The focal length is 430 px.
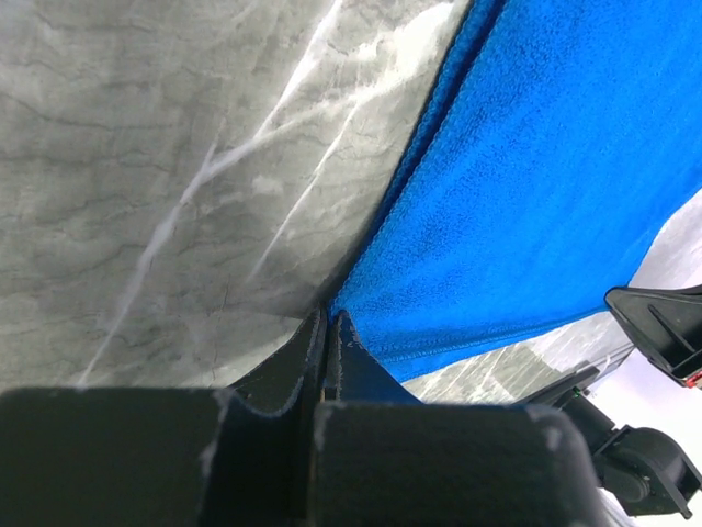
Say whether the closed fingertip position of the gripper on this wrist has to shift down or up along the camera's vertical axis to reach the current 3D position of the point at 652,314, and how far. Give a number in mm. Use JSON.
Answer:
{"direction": "down", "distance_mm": 22}

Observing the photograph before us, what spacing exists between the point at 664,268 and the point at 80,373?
55.1 cm

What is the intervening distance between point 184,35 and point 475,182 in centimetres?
10.7

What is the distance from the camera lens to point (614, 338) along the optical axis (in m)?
0.560

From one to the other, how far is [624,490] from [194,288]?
0.522m

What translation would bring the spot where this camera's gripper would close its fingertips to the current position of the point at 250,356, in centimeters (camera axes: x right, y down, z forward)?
(-2.8, 1.3, -0.3)

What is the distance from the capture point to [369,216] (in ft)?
0.454

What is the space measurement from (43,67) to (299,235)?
0.070 metres

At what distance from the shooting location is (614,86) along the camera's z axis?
16.7 centimetres

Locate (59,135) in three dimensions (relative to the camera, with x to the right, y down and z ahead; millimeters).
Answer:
(-52, -24, 77)

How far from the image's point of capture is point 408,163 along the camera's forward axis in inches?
5.18

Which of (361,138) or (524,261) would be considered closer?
(361,138)

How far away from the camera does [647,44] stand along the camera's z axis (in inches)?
6.36

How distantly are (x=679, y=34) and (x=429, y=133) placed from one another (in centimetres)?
12.7

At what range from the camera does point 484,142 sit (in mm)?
143

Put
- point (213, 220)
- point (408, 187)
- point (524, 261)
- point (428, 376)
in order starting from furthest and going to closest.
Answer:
1. point (428, 376)
2. point (524, 261)
3. point (408, 187)
4. point (213, 220)

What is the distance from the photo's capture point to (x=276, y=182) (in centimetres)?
11.0

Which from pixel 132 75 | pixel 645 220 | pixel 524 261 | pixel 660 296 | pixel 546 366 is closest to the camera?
pixel 132 75

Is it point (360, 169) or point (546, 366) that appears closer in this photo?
point (360, 169)

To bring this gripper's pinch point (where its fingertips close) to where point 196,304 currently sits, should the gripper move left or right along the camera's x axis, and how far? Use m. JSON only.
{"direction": "left", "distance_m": 0.036}

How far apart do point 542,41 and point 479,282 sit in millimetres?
105

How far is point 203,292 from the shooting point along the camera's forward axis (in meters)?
0.118

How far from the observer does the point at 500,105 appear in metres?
0.136

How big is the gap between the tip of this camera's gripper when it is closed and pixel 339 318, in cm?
2.0

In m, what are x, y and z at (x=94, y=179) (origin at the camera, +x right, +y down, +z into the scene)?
(-0.051, -0.017, 0.085)

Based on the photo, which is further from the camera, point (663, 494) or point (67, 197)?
point (663, 494)

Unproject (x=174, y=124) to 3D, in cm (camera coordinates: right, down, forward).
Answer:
(-3.6, -2.9, 8.7)
